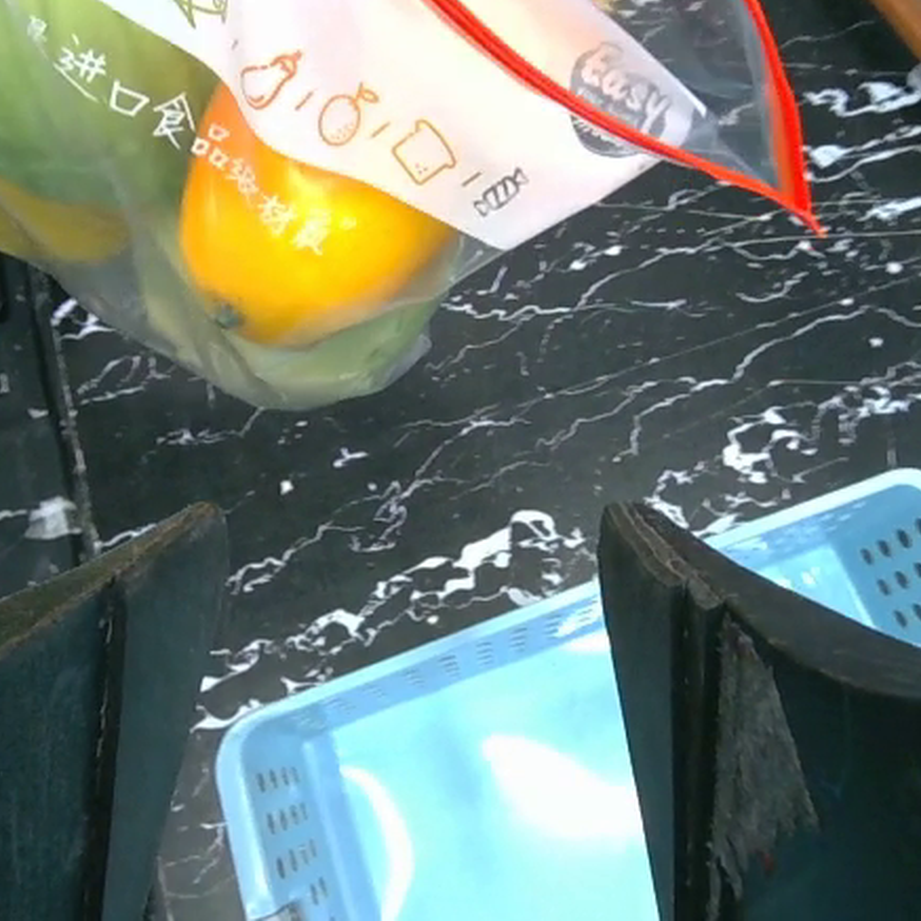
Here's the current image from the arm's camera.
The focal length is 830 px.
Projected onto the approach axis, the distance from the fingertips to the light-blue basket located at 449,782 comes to 2.6 centimetres.
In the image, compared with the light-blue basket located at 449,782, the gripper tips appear higher.
